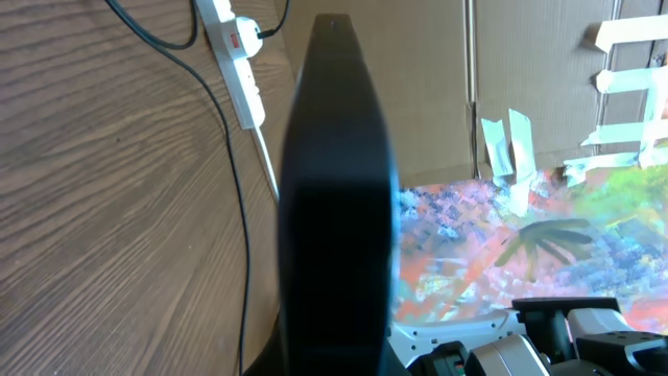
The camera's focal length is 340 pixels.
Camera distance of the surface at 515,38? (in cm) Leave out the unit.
78.6
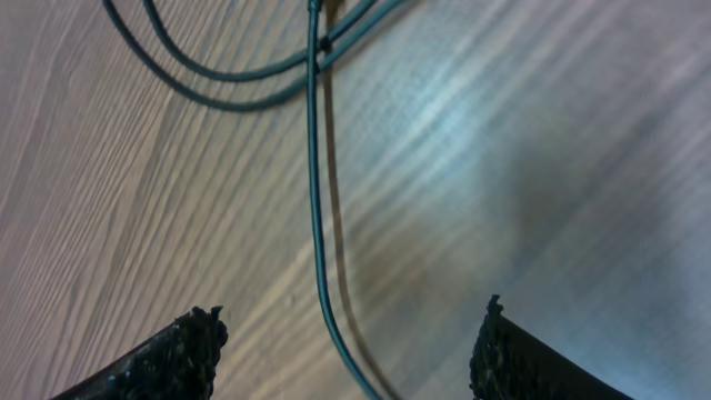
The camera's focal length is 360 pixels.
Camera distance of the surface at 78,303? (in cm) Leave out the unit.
26.1
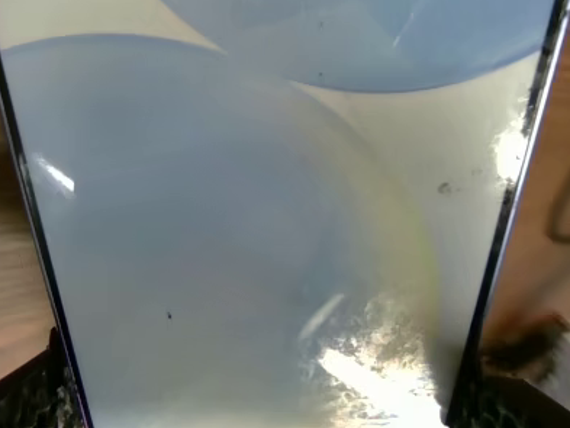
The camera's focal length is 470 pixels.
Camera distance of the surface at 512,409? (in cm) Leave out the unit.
7.4
